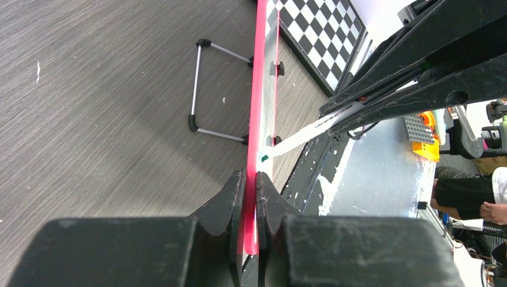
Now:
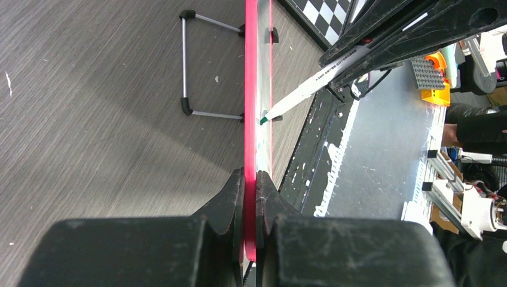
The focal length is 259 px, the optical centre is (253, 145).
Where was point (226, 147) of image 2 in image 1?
[224, 163]
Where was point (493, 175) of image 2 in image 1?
[485, 244]
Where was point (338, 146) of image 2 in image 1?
[330, 181]
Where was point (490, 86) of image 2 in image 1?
[477, 152]
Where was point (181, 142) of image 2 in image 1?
[182, 151]
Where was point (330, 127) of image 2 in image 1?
[325, 162]
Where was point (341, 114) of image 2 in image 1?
[335, 152]
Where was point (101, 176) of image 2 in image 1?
[101, 170]
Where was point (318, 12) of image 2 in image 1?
[321, 58]
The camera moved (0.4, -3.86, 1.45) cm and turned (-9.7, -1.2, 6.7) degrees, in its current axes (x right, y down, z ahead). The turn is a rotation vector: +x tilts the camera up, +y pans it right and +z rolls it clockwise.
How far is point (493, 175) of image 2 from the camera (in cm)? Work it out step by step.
Same point in image 1: (485, 244)
Lens distortion: small
Without the rotation = (485, 244) rotated by (9.7, 1.2, -6.7) degrees = (493, 171)
Parallax in y = 171 - 175 = -4 px, too small to triangulate
Depth ≈ 319.4 cm
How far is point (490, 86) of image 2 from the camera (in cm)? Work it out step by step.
Same point in image 1: (477, 152)
Lens distortion: small
Without the rotation = (477, 152) rotated by (9.7, 1.2, -6.7) degrees = (488, 80)
Parallax in y = 80 - 86 = -6 px, too small to triangulate
Depth ≈ 148.6 cm
